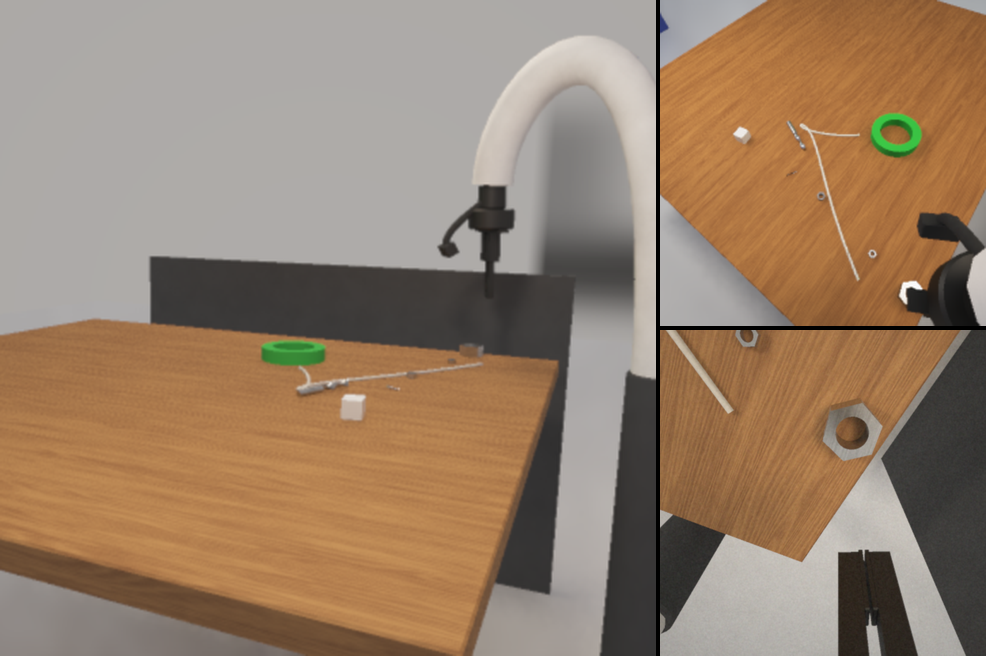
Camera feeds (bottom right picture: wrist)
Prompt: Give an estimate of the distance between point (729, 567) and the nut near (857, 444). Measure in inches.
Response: 44.8 inches

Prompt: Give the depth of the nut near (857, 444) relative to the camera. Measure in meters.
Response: 0.184 meters

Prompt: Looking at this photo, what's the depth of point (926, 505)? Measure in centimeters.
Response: 49.3 centimeters

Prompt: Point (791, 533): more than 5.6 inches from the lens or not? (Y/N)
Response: Y

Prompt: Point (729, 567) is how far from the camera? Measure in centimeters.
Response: 115.3 centimeters

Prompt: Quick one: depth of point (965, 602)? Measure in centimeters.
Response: 32.1 centimeters

